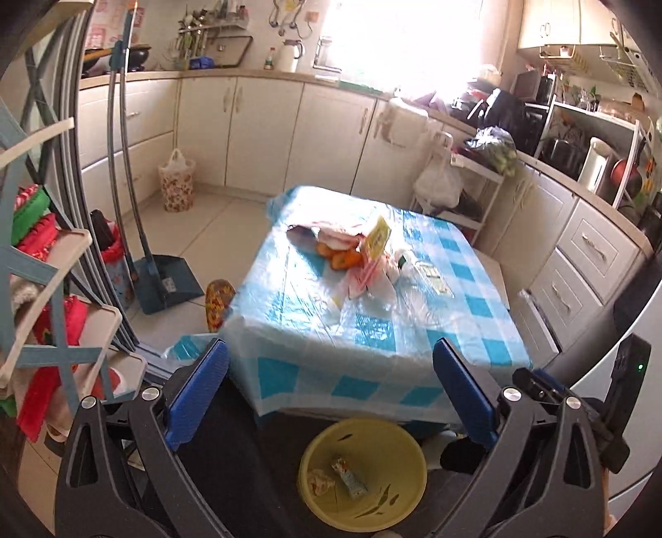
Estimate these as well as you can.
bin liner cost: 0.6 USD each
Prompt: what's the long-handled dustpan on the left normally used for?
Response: It's used to collect dirt swept up off the floor.

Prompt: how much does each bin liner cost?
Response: 0.6 USD

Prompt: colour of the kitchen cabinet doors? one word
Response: White

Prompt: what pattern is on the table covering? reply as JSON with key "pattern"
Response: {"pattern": "checked"}

Prompt: need distance the wad at pixel (320, 482) to the point at (367, 173)
Measure in mm.
Response: 1331

